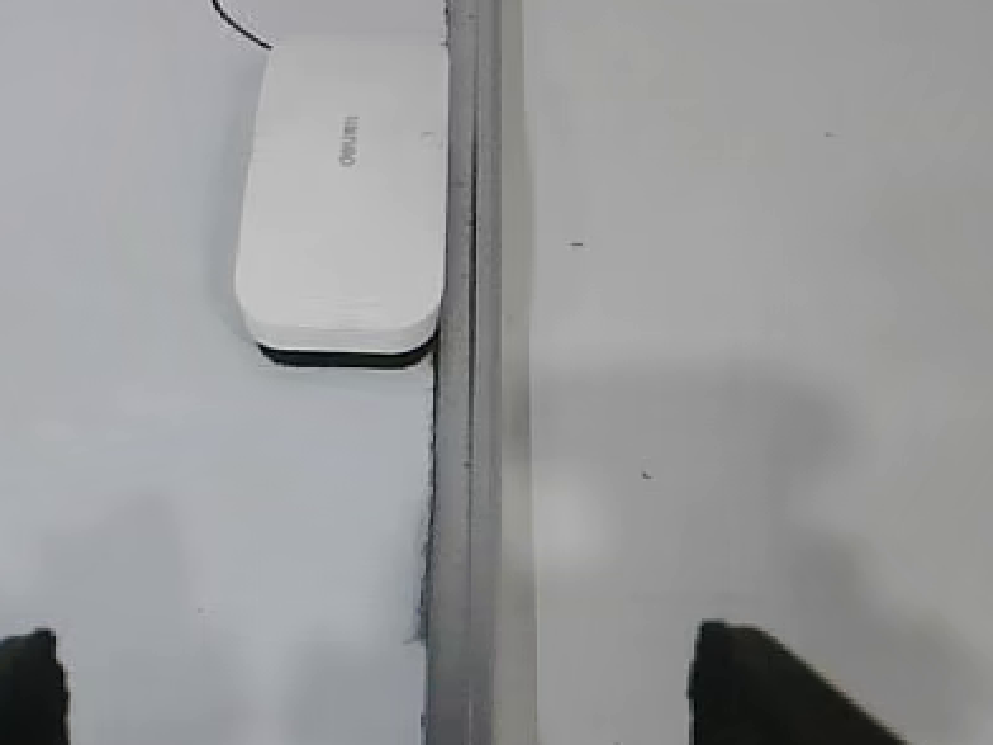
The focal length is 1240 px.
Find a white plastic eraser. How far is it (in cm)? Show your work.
Pixel: (343, 229)
Edges: (246, 193), (443, 199)
Size in pixels = √((443 − 246)² + (199 − 193)²) = 197 px
Actual size ≈ 6.1 cm
Depth = focal length × actual size / size in pixels = 1240 × 6.1 / 197 = 38.4 cm
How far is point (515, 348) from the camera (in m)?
0.38
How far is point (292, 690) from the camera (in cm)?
31.0
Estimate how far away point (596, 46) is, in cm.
45.4
